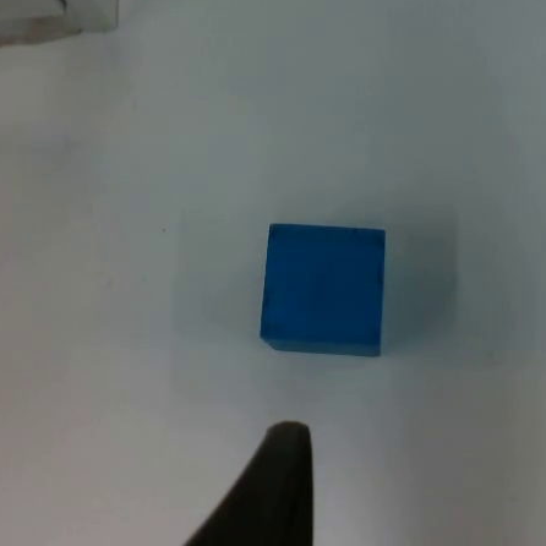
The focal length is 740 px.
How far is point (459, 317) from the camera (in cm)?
35.5
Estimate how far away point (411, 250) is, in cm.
36.4
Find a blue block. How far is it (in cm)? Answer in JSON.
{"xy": [323, 289], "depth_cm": 30.9}
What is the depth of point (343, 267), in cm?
31.1
